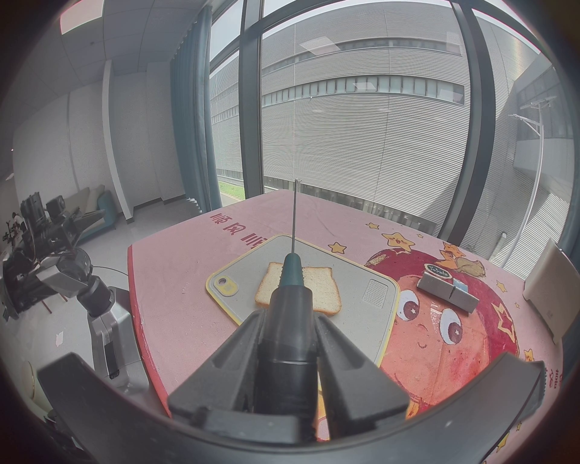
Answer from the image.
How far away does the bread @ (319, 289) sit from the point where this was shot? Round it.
20 cm
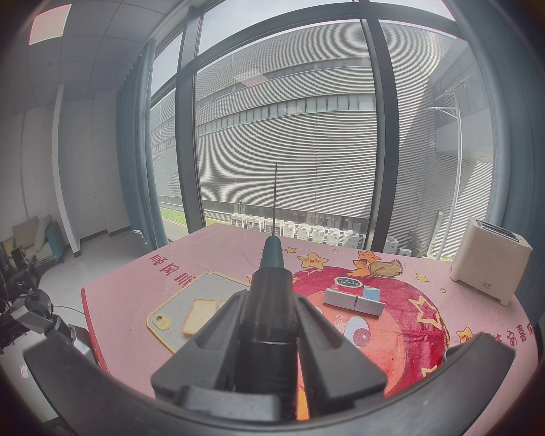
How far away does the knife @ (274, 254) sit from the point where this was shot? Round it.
8 cm
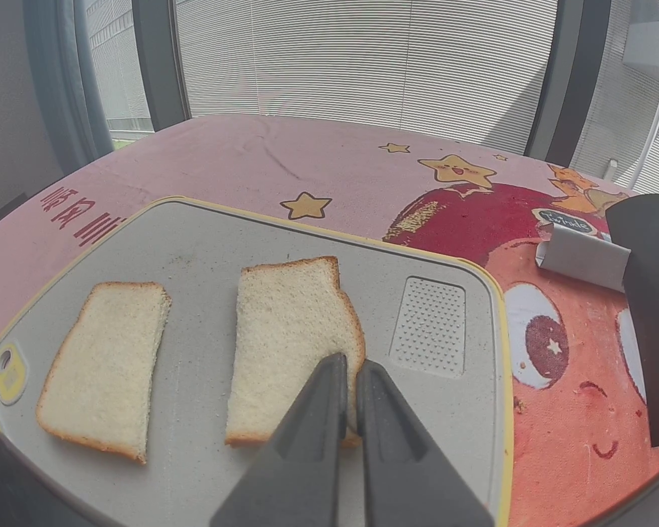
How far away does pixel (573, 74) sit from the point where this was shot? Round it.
30 cm
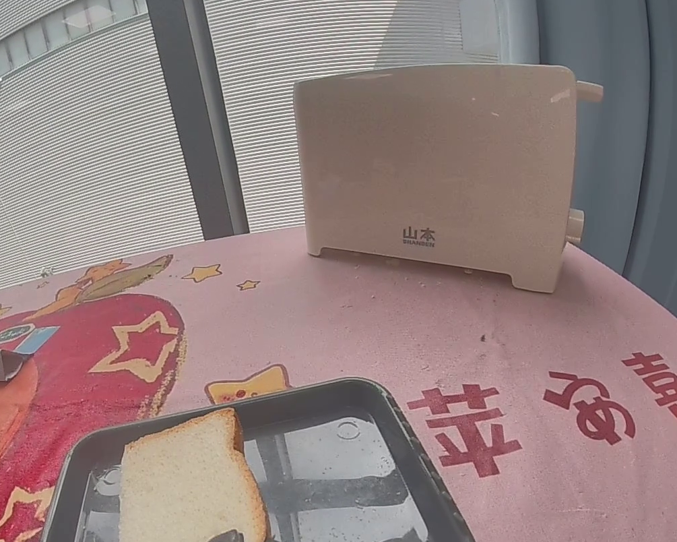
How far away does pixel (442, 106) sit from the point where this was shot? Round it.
25 cm
